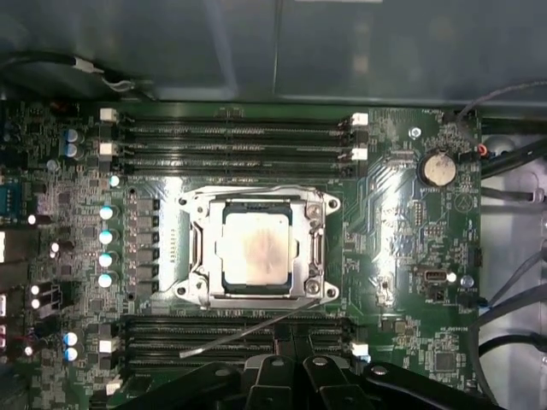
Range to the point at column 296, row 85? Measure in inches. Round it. 7
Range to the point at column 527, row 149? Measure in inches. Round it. 9
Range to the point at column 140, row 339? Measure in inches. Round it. 8
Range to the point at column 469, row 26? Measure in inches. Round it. 5
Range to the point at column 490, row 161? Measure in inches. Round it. 9
